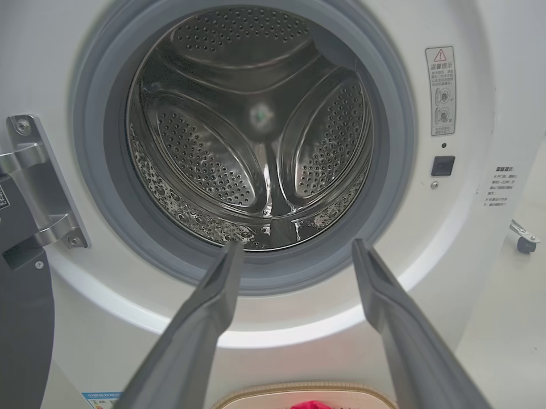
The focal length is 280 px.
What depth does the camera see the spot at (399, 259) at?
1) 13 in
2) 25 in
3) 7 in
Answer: 1)
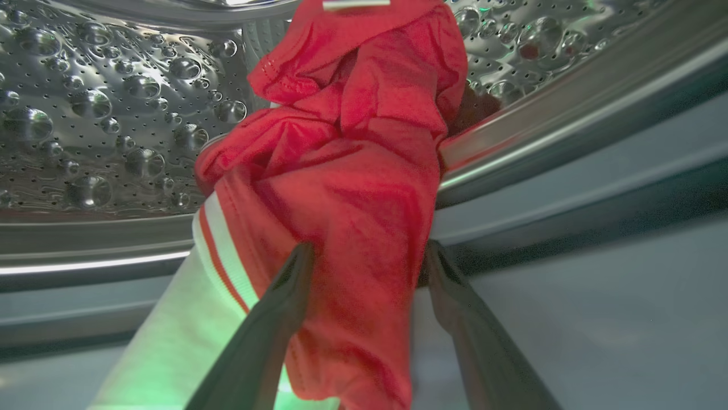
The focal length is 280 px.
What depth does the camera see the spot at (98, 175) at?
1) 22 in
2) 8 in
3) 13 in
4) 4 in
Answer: 2)
